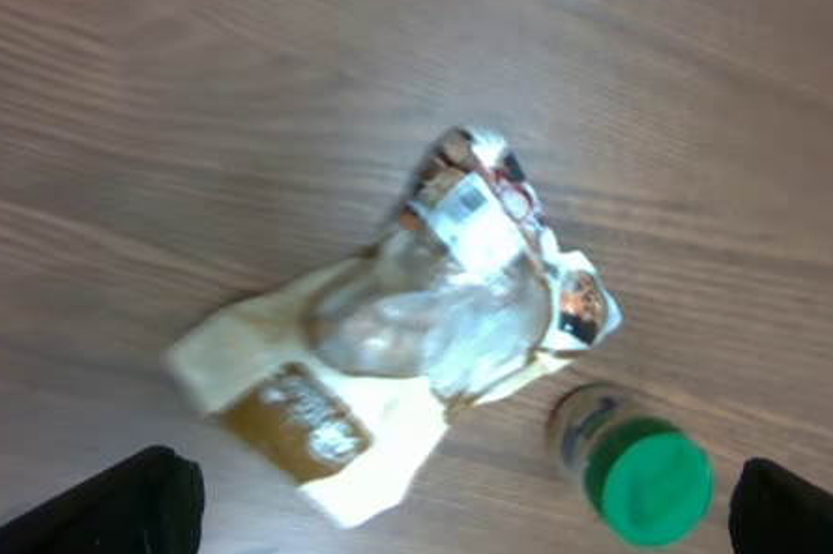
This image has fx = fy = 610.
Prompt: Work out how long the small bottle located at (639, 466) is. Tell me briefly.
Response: Around 103 millimetres, longest side.

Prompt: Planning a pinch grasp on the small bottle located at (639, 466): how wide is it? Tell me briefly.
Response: 58 millimetres, roughly.

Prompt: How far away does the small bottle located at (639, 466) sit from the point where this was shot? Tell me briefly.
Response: 321 millimetres from the camera.

